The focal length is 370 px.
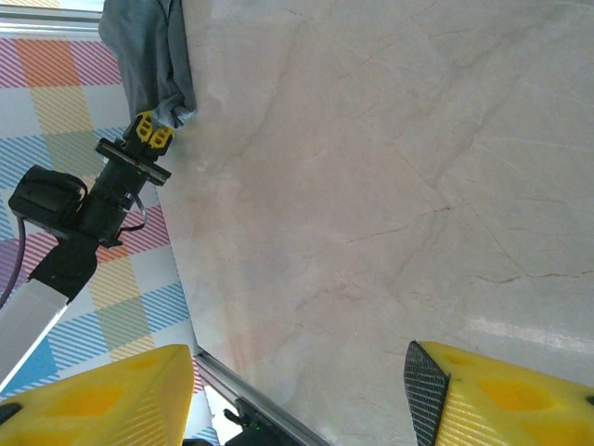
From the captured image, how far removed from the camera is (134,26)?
456 mm

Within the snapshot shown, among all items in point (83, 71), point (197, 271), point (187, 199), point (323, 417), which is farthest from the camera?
point (83, 71)

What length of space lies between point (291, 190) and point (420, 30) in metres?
0.183

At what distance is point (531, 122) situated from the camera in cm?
18.0

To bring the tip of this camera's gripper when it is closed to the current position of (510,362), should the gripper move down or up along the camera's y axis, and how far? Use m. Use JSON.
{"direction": "down", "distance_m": 0.049}

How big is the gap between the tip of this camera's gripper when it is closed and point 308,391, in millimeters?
382

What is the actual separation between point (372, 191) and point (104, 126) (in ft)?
2.175

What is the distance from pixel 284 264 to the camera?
405mm

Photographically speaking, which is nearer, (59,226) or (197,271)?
(59,226)

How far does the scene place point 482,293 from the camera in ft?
0.737

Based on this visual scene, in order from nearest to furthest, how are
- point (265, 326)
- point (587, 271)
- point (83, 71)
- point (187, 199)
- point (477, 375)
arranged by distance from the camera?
point (477, 375)
point (587, 271)
point (265, 326)
point (187, 199)
point (83, 71)

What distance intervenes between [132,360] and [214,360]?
698mm

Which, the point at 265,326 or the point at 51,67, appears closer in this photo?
the point at 265,326

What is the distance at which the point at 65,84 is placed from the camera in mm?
699

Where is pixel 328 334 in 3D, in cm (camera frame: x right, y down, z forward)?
(3.6, 11.3, 37.2)

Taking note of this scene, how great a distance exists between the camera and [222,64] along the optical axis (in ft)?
1.330

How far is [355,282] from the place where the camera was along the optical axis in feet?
1.041

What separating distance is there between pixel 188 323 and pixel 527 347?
72.9 centimetres

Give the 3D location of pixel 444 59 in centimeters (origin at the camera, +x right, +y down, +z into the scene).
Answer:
(8.7, -9.4, 20.7)

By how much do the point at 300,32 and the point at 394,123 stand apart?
0.118 m

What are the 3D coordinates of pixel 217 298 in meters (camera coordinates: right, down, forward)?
(-0.125, 0.124, 0.608)

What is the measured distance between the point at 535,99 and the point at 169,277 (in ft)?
2.469

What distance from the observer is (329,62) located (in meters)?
0.278

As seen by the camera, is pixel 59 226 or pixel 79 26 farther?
pixel 79 26

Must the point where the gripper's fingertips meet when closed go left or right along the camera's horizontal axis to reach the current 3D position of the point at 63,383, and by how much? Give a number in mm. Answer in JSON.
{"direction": "left", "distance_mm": 46}

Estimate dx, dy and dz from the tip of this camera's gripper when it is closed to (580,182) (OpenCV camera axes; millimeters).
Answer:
(135, -55, 78)

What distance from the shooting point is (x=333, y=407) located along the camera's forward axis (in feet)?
1.313
